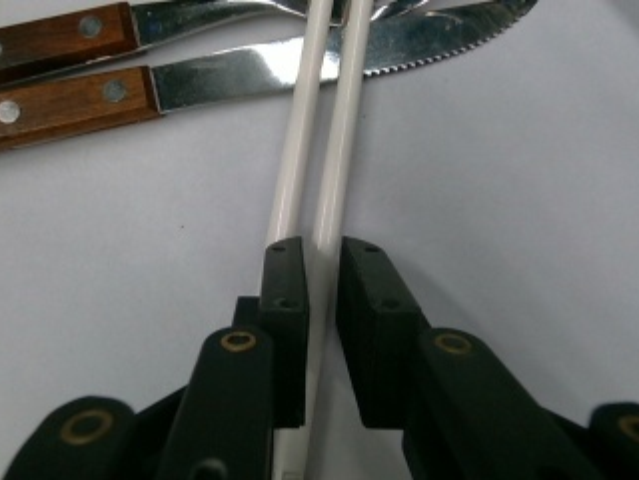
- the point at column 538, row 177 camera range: 4.6 inches
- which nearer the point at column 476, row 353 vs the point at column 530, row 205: the point at column 476, row 353
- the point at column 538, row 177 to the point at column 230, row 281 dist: 3.3 inches
